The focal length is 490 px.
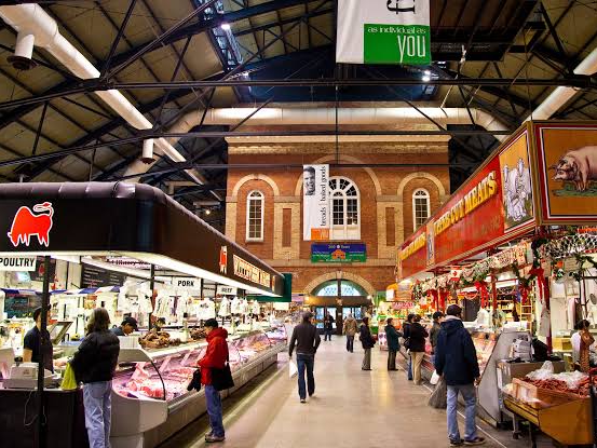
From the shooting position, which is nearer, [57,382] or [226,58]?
[57,382]

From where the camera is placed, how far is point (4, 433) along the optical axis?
4.49 meters

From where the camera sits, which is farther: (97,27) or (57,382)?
(97,27)

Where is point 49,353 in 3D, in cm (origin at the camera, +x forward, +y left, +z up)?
(554, 270, -141)

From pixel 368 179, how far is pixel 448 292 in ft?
45.9

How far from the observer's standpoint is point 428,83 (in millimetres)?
11778

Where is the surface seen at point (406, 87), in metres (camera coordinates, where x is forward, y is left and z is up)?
(24.90, -5.53, 6.95)

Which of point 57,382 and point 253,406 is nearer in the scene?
point 57,382

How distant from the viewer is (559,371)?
5661 mm

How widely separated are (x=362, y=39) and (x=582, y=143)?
3.22 m

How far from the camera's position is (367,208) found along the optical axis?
24989 millimetres

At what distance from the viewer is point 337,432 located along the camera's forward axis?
247 inches

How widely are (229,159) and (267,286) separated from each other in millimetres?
12764

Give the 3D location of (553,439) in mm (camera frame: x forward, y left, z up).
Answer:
(5028, -2676, -2267)

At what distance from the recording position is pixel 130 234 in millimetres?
4584

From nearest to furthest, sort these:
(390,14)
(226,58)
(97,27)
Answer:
1. (390,14)
2. (97,27)
3. (226,58)

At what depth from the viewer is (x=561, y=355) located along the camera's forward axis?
20.7ft

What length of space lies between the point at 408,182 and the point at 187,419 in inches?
804

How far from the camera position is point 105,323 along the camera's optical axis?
4726mm

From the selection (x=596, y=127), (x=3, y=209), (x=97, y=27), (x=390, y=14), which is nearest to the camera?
(x=3, y=209)

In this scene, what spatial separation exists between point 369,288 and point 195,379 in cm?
1912

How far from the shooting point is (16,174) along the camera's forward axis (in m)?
17.4

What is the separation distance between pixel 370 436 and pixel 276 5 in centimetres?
1149
